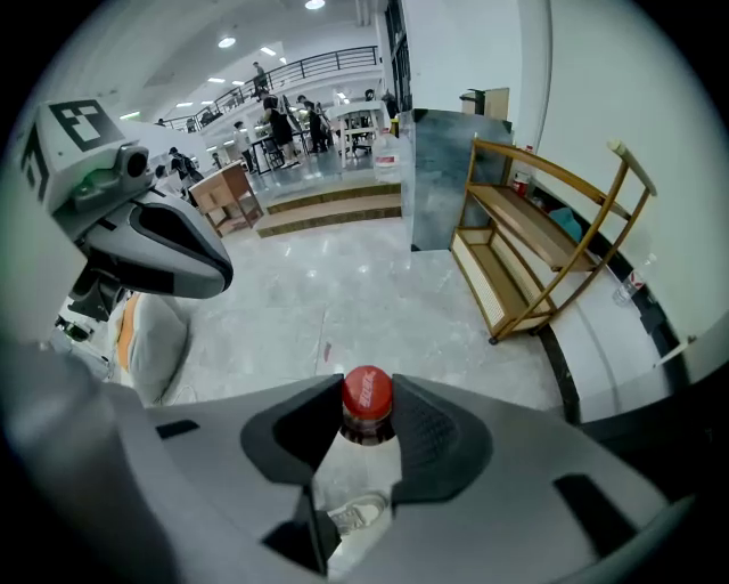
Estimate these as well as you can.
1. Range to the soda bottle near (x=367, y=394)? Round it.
I'd estimate 0.1 m.
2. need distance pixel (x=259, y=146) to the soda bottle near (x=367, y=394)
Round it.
Around 5.2 m, point to point.
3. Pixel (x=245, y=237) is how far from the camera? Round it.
The depth is 1.7 m.
